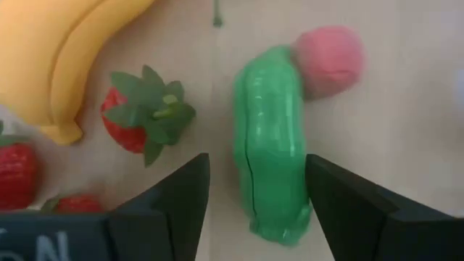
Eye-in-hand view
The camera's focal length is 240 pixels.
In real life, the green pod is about 8.4 centimetres long.
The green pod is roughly 3.0 centimetres across.
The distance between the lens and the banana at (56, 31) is 8.7 centimetres.
